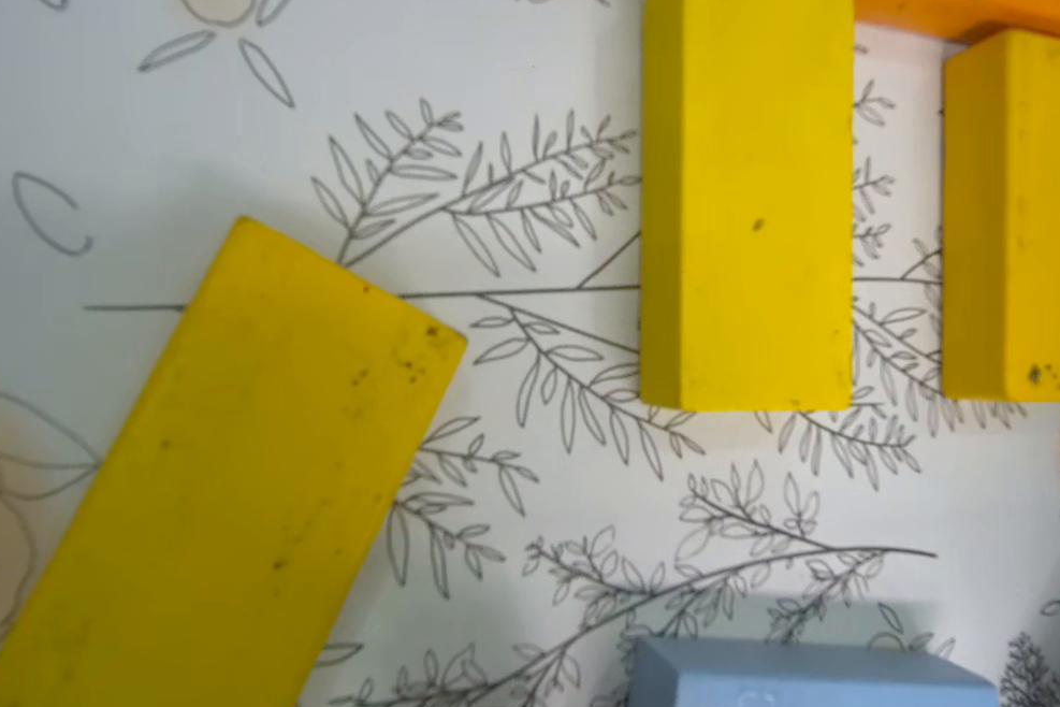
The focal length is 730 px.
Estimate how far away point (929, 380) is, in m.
0.134
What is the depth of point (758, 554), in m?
0.122
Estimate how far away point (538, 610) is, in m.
0.109
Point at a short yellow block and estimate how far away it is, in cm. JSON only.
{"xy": [1031, 91], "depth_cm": 12.3}
